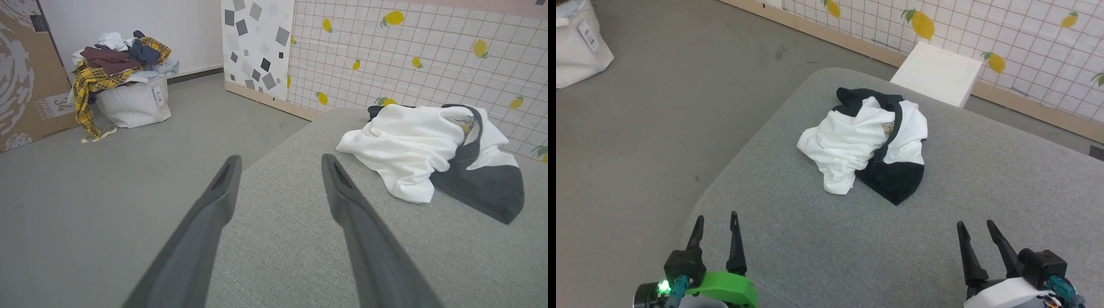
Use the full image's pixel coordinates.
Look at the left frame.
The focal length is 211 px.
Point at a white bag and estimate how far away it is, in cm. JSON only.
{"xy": [133, 104], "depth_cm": 104.4}
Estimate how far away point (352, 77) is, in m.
1.006
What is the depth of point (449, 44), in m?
0.746
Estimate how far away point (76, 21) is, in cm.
110.2
